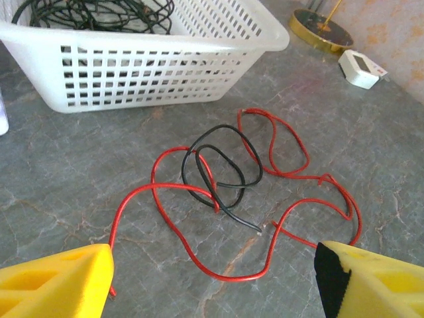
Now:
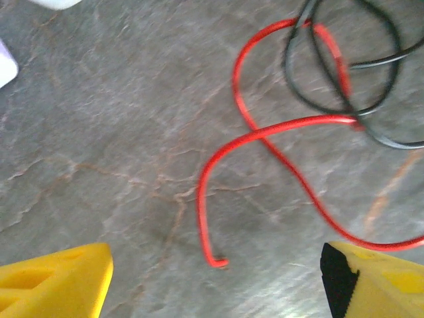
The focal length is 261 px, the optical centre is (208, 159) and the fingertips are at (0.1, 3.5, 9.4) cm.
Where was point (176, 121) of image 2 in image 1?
[108, 190]
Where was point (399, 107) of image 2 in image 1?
[243, 213]
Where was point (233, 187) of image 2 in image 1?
[135, 240]
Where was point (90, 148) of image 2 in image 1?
[35, 192]
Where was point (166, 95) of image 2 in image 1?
[106, 174]
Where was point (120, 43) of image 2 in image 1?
[87, 139]
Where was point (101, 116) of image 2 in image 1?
[55, 174]
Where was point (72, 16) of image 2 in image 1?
[62, 118]
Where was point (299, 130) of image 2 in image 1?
[186, 213]
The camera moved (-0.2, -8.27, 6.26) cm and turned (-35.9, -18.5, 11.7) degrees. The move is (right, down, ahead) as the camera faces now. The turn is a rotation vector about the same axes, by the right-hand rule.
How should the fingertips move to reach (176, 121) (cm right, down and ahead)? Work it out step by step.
In image 1: (108, 190)
Lens distortion: small
Without the rotation = (108, 190) rotated by (35.9, 18.5, -11.7) degrees = (184, 30)
Shift in y = 30 − 121 = -91 px
Pixels from centre = 30 − 159 = -129 px
Depth = (focal length × move down − pixels from centre × move ahead) / shift = (261 × (-8.27) − (-129) × 6.26) / (-91) = (-2158.47 − (-807.54)) / (-91) = -1350.93 / (-91) = 14.8 cm
Right of the camera = (x − centre x) × depth / focal length = (176 − 208) × 14.8 / 261 = -1.8 cm
Down from the camera = (y − centre y) × depth / focal length = (121 − 159) × 14.8 / 261 = -2.2 cm
Offset = (right, down, depth) − fingertips = (-1.8, -2.2, 14.8) − (0.1, 3.5, 9.4) = (-1.9, -5.7, 5.4) cm
Would the fingertips close on that exact spot? no
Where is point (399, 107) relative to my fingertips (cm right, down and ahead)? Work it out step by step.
In image 1: (243, 213)
Lens distortion: small
Without the rotation = (243, 213) rotated by (35.9, 18.5, -11.7) degrees = (340, 16)
Shift in y = 16 − 107 = -91 px
Pixels from centre = 16 − 159 = -143 px
Depth = (focal length × move down − pixels from centre × move ahead) / shift = (261 × (-8.27) − (-143) × 6.26) / (-91) = (-2158.47 − (-895.18)) / (-91) = -1263.29 / (-91) = 13.9 cm
Right of the camera = (x − centre x) × depth / focal length = (399 − 208) × 13.9 / 261 = 10.2 cm
Down from the camera = (y − centre y) × depth / focal length = (107 − 159) × 13.9 / 261 = -2.8 cm
Offset = (right, down, depth) − fingertips = (10.2, -2.8, 13.9) − (0.1, 3.5, 9.4) = (10.1, -6.3, 4.5) cm
Would the fingertips close on that exact spot? no
